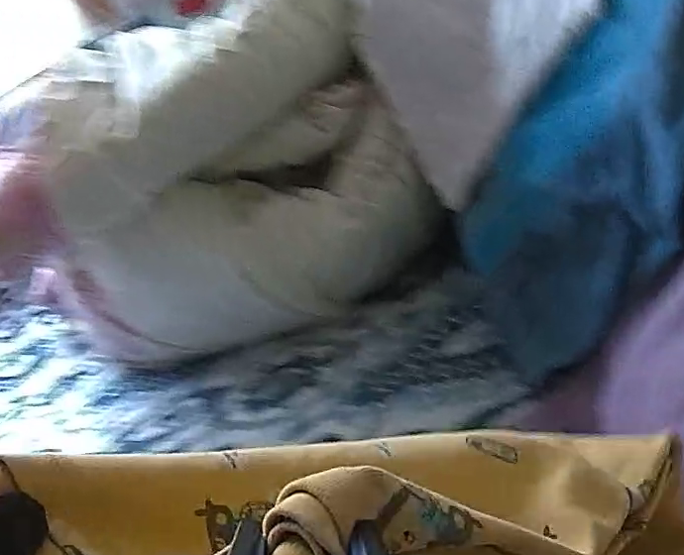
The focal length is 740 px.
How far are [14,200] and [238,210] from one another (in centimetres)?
22.3

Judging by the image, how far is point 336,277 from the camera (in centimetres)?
77.0

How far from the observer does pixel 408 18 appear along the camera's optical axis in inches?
25.93

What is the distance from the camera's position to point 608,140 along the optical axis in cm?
49.9

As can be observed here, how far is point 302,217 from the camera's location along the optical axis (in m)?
0.73

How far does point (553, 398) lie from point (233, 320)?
1.216ft

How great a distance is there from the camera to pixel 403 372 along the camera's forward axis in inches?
27.03

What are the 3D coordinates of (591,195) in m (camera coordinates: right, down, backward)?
(0.183, -0.063, -0.524)

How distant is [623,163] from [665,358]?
140 mm

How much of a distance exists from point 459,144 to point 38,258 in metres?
0.42

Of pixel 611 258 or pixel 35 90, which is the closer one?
pixel 611 258

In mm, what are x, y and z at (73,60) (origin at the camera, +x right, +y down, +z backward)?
(-291, -245, -759)

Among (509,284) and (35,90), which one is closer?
(509,284)

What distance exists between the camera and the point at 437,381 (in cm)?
65.2

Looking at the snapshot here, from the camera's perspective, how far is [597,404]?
0.50 metres

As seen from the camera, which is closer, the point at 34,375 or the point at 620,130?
the point at 620,130

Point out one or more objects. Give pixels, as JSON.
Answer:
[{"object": "mustard-yellow printed cotton garment", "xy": [336, 488]}]

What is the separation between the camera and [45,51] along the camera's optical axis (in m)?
1.58
